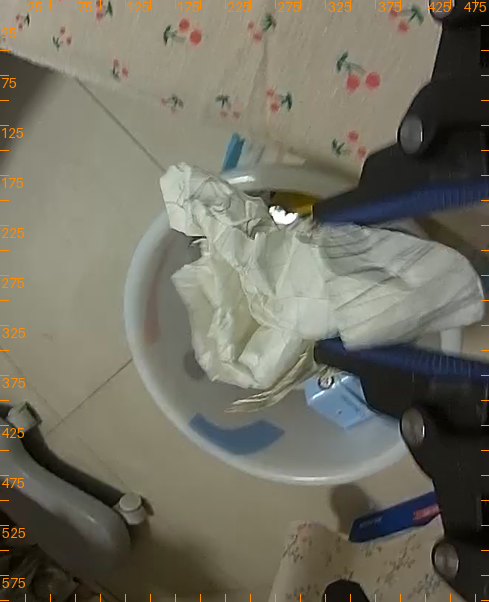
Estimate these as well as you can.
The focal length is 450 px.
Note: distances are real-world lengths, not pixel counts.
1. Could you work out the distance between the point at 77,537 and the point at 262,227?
around 105.0 centimetres
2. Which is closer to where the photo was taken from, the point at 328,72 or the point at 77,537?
the point at 328,72
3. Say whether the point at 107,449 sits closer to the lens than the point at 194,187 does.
no
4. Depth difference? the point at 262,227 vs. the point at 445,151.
around 4.8 centimetres
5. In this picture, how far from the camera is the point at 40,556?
around 125.2 centimetres
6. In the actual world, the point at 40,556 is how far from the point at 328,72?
around 162.4 centimetres
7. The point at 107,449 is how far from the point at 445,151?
around 91.6 centimetres
